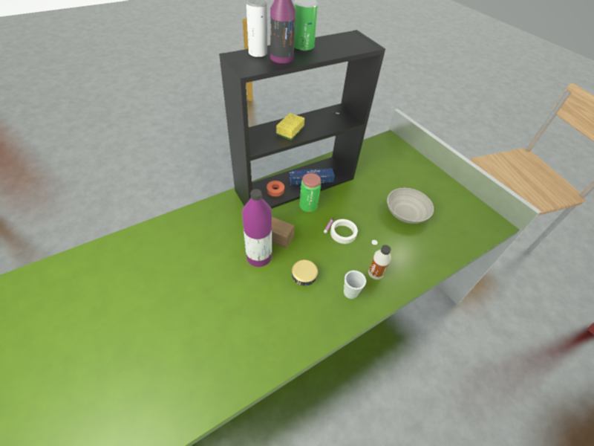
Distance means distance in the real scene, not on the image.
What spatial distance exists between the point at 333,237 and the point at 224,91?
615 millimetres

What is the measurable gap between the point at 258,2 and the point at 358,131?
578 mm

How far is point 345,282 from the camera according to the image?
1.06 m

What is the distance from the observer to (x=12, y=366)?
92.3 centimetres

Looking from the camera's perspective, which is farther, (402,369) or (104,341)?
(402,369)

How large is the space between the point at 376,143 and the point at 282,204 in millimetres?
611

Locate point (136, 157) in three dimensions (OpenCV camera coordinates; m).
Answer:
(-1.133, -0.463, 2.419)

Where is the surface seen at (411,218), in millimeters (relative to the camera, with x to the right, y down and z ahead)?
(449, -16, 1344)

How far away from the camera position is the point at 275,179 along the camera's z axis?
1.43 m

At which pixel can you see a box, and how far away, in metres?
(322, 172), 1.421 metres

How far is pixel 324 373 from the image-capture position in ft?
5.08

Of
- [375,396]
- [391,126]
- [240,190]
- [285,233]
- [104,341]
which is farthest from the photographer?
[391,126]

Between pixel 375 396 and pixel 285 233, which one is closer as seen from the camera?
pixel 285 233

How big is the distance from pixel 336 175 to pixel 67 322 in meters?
1.08

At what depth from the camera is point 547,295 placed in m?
1.88

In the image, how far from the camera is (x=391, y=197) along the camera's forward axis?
1.37 m

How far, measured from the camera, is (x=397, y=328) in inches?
67.09

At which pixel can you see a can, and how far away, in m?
(257, 27), 0.912 m

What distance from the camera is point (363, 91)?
3.936ft
